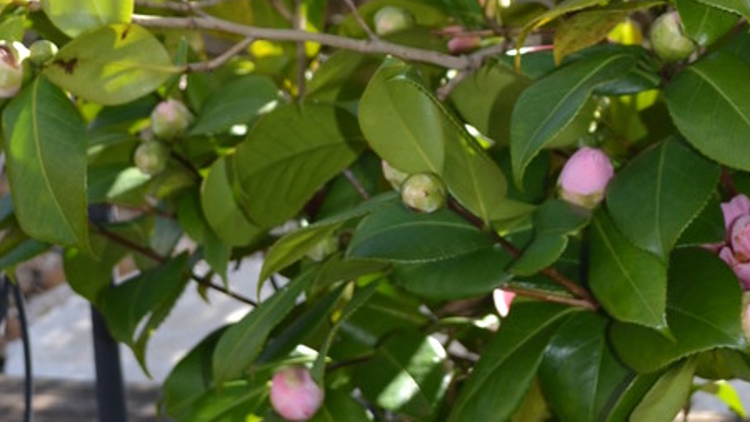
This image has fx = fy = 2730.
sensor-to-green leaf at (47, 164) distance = 1.24 m
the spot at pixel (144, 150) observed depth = 1.42 m
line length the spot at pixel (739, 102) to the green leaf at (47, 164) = 0.32 m
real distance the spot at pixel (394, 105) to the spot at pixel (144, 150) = 0.25 m
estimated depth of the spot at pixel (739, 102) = 1.15 m
